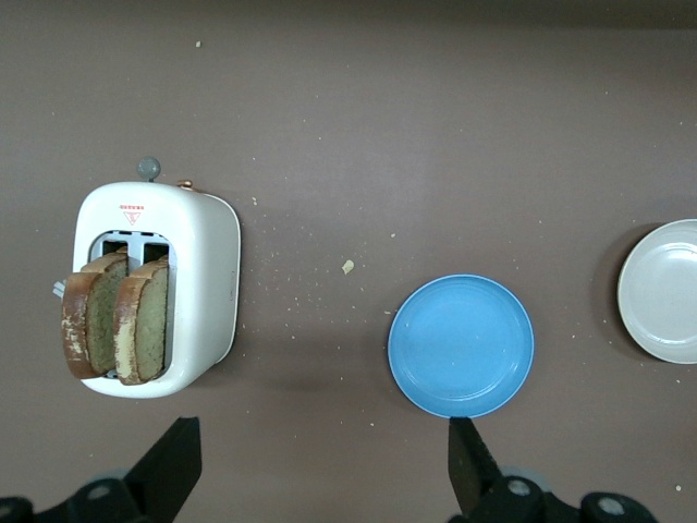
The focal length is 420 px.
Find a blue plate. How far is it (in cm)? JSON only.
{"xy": [461, 348], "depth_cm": 58.4}
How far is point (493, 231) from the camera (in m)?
0.582
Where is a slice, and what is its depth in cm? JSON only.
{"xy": [90, 288], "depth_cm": 35.8}
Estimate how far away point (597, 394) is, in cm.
59.5
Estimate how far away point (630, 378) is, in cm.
59.4
